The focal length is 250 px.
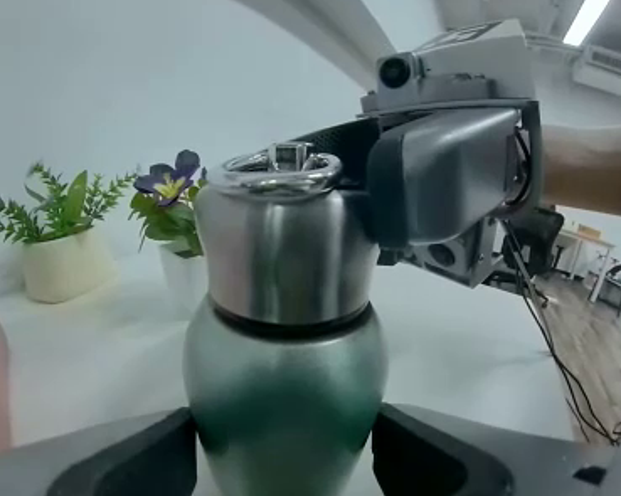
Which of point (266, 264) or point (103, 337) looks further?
point (103, 337)

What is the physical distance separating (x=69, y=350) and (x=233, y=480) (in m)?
0.214

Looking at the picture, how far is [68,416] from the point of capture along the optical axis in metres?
0.103

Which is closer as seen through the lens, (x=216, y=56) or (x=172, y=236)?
(x=172, y=236)

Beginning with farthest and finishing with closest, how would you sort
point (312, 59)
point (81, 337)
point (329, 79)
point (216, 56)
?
1. point (329, 79)
2. point (312, 59)
3. point (216, 56)
4. point (81, 337)

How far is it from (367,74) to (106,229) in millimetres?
1290

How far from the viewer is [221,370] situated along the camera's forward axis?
5.6cm

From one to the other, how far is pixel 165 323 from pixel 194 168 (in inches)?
5.99

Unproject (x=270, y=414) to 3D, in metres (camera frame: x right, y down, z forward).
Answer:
(-0.009, 0.041, 0.054)

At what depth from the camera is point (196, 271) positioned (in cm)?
21.5

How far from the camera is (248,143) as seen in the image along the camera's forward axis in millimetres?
614

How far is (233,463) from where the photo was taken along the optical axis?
0.061 metres

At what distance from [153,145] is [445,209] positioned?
0.511m

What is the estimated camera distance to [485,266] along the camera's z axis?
0.482ft

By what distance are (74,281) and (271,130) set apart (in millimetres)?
596

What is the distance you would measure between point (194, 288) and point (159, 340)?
5.9 cm

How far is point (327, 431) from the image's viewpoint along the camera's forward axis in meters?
0.058

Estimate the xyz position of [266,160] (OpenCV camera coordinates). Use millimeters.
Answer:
(-11, -23, 65)

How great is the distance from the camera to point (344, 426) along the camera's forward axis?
60mm

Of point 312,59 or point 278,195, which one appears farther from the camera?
point 312,59

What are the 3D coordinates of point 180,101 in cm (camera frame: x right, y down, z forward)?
(-24.5, -29.7, 43.8)

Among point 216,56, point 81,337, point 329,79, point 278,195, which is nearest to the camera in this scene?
point 278,195

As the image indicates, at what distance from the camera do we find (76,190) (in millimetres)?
266
